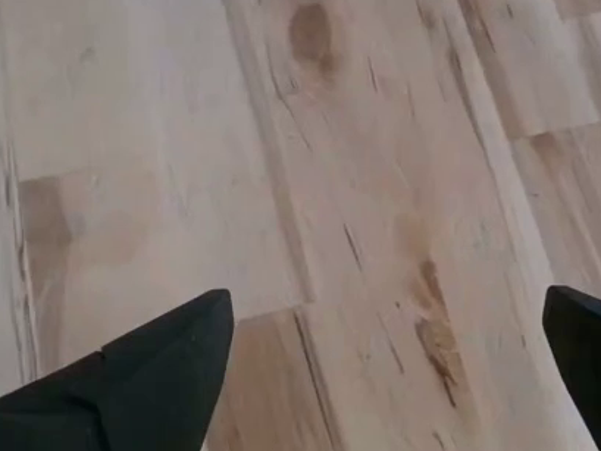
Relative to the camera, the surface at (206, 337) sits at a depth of 0.093m.
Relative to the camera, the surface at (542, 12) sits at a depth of 0.194m.
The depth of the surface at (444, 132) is 0.180m.
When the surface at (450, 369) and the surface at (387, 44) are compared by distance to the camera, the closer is the surface at (450, 369).
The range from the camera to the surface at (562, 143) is 0.180m.
